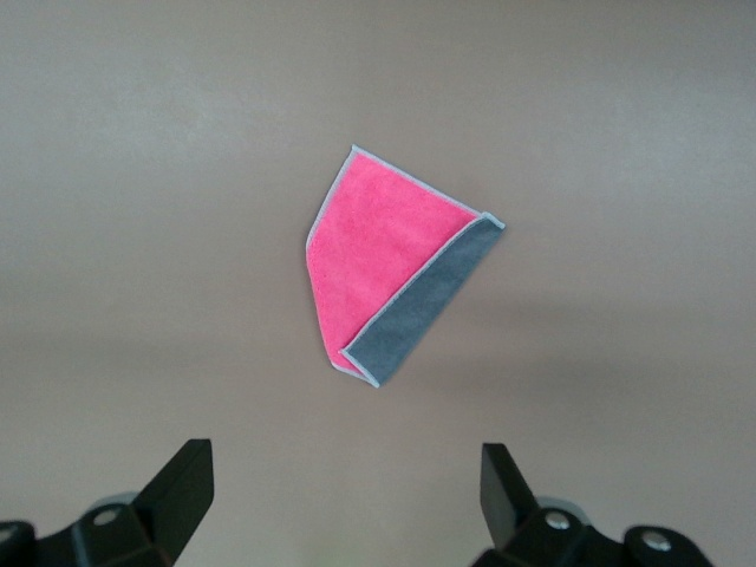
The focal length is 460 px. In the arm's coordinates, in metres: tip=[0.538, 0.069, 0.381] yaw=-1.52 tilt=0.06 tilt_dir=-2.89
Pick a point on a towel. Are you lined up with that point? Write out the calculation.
Towel: at (395, 247)
Going straight down, the gripper lands at: (364, 279)
Error right in the image ≈ 0.036 m
Error up in the image ≈ 0.037 m
Image right, in the arm's axes = (cos(yaw), sin(yaw)) = (cos(-1.52), sin(-1.52)) = (0.051, -0.999)
Image up, in the arm's axes = (-sin(yaw), cos(yaw)) = (0.999, 0.051)
Move = error right * image right + error up * image up = 0.036 * (0.051, -0.999) + 0.037 * (0.999, 0.051) = (0.039, -0.034) m
New position = tip + move = (0.538, 0.069) + (0.039, -0.034) = (0.577, 0.035) m
Length of the move = sqrt(0.039^2 + (-0.034)^2) = 0.052 m
Lined up (within 0.02 m)? 0.052 >= 0.02, so no
